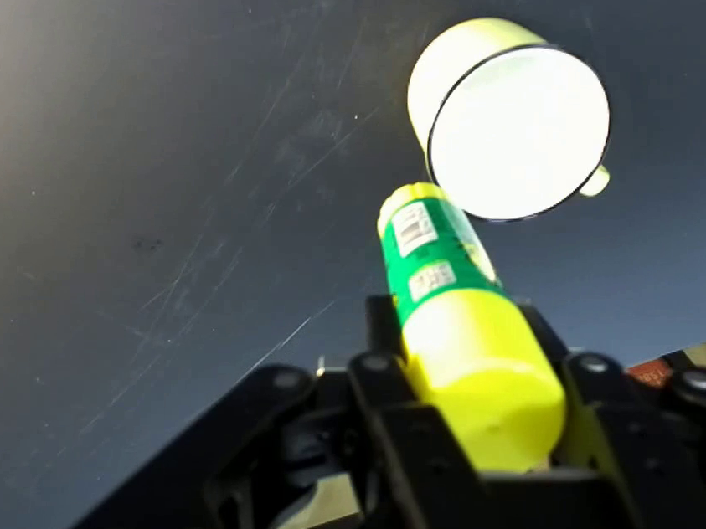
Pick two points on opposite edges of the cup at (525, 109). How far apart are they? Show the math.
Real size ≈ 9.1 cm
Endpoints: (421, 144), (601, 84)
Size in the image = √((601 − 421)² + (144 − 84)²) = 190 px
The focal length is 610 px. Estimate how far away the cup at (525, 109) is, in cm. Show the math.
Distance from the camera = focal length × real size ÷ size in the image = 610 × 9.1 ÷ 190 = 29.2 cm
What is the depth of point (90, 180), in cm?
39.7
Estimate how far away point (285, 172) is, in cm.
40.6
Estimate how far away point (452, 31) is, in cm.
35.3
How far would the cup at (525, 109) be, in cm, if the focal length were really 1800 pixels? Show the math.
Distance from the camera = focal length × real size ÷ size in the image = 1800 × 9.1 ÷ 190 = 86.2 cm
